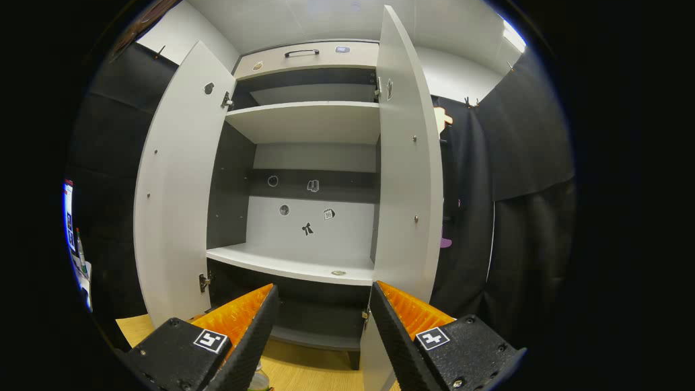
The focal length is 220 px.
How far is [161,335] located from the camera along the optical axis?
4.8 cm

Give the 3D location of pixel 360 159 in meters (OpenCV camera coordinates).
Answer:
(0.055, -0.159, 0.855)

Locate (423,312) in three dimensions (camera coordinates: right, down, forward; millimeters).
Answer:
(45, 69, 100)

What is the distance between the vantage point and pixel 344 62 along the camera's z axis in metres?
0.540

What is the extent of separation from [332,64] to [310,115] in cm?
19.4

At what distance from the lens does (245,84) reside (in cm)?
63.2

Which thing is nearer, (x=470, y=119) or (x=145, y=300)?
(x=145, y=300)

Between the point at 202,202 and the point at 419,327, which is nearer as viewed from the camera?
the point at 419,327

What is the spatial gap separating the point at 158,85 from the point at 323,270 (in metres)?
0.992

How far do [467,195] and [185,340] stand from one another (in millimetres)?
1275

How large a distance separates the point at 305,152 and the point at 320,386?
937 mm

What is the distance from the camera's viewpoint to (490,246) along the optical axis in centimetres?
102.3

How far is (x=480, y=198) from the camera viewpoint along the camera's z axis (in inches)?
42.36

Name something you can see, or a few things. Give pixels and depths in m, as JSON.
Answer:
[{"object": "cabinet", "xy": [305, 126], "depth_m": 0.684}]

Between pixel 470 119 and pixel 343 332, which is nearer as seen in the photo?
pixel 343 332

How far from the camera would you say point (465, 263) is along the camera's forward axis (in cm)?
103.2

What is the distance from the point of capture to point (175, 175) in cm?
42.3

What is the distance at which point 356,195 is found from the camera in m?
0.842
